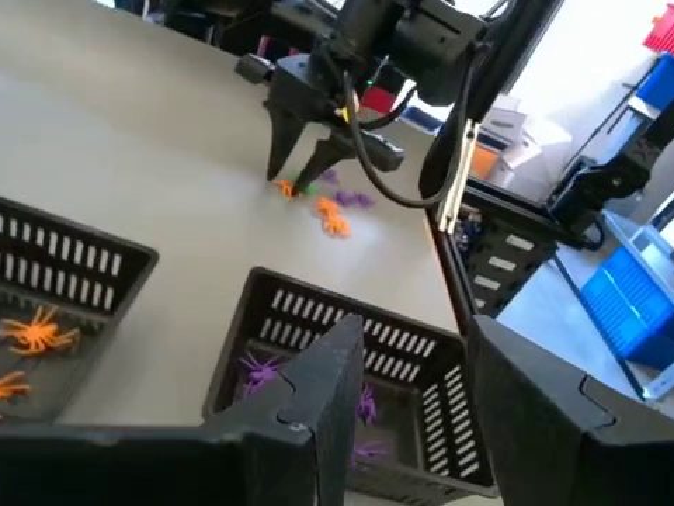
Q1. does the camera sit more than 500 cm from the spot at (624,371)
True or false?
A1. false

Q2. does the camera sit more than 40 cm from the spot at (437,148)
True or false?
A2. true

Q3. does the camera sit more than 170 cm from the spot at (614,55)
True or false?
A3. true

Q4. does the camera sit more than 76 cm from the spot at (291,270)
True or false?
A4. false

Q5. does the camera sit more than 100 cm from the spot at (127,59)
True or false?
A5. false

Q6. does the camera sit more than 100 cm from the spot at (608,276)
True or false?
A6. true

